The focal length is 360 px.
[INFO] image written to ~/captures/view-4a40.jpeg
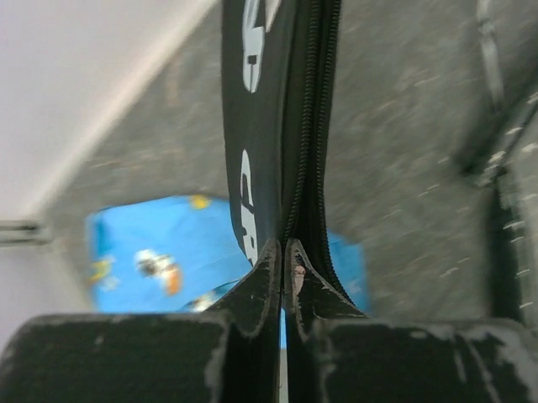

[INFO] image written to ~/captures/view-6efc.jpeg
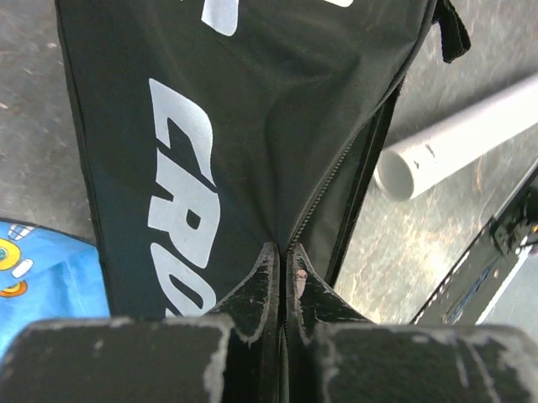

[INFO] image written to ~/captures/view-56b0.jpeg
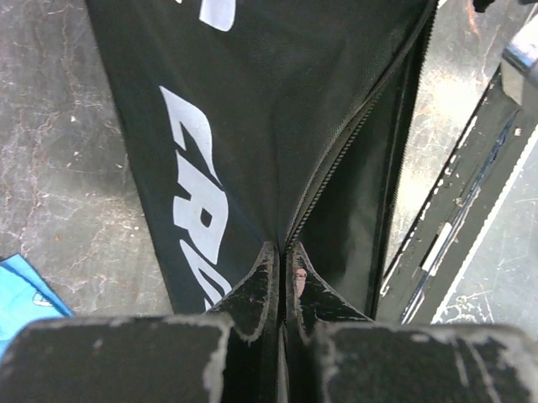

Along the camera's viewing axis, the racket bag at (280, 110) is 14.1 centimeters out.
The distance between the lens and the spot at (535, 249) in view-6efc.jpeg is 62.9 centimeters.
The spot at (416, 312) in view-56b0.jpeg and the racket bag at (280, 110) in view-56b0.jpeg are 43.6 centimeters apart.
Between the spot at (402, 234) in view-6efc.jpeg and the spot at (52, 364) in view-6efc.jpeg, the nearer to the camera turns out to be the spot at (52, 364) in view-6efc.jpeg.
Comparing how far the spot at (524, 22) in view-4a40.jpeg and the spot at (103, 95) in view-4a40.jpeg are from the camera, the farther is the spot at (103, 95) in view-4a40.jpeg.
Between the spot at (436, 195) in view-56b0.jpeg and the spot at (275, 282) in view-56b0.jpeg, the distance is 40.9 centimeters.
